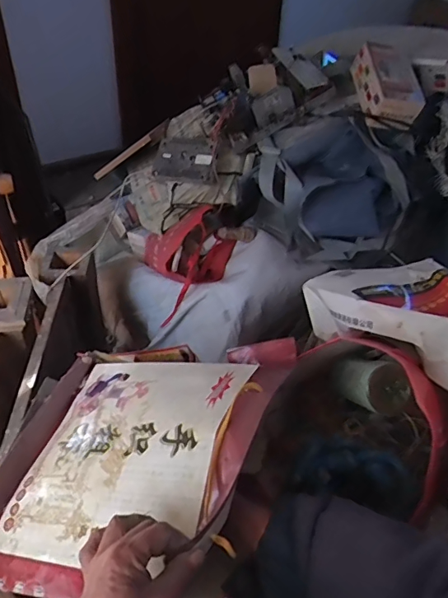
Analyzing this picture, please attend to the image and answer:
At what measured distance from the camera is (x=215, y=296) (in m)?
1.343

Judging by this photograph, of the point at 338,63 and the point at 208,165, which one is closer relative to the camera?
the point at 208,165

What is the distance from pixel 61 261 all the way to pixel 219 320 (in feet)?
1.561

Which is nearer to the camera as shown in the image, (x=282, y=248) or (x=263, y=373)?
(x=263, y=373)

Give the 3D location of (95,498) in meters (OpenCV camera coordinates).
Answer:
(-0.148, 0.229, 0.546)

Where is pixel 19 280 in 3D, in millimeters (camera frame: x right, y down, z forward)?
(-539, -49, 1256)

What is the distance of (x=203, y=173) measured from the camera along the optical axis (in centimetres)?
122.6

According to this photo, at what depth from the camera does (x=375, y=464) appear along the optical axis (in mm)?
578

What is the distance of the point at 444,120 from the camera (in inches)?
50.58

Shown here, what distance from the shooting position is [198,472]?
19.94 inches

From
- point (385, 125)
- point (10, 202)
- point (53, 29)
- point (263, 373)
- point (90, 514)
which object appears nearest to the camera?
point (90, 514)

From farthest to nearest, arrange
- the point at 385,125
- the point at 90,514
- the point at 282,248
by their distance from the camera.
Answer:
1. the point at 282,248
2. the point at 385,125
3. the point at 90,514

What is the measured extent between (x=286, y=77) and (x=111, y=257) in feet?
2.916

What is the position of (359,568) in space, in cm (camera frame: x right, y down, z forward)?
(11.0, 21.8, 38.6)

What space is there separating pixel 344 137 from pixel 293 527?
3.233ft

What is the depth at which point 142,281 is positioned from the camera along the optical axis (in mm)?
1459

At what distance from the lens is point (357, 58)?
1237 mm

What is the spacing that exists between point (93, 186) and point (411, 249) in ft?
3.202

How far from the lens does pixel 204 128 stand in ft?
4.208

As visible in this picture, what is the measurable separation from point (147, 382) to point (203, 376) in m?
0.083

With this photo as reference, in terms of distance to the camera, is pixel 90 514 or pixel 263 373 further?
pixel 263 373

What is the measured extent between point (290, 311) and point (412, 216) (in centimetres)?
41.9

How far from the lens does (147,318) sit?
150.5 cm
